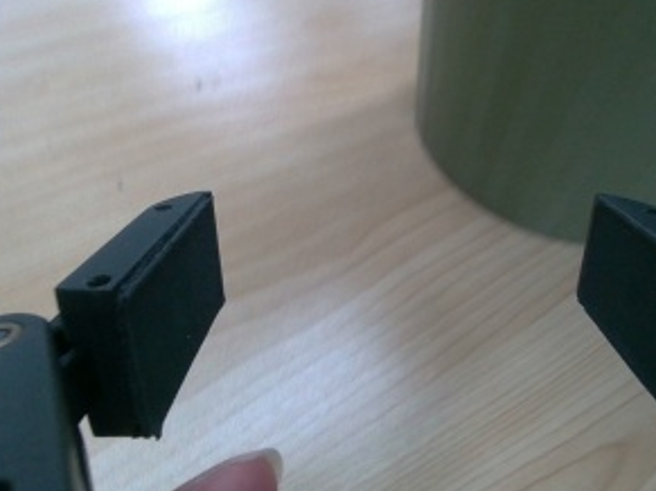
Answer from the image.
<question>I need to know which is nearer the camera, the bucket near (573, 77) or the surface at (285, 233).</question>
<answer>bucket near (573, 77)</answer>
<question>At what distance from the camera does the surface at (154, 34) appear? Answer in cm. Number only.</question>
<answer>30.9</answer>
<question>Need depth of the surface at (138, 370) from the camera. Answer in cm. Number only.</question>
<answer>7.6</answer>
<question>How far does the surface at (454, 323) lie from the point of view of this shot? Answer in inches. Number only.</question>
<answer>7.9</answer>
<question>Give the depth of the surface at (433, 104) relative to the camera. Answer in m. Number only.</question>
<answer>0.227</answer>
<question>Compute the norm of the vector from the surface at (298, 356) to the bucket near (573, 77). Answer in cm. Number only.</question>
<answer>14.1</answer>
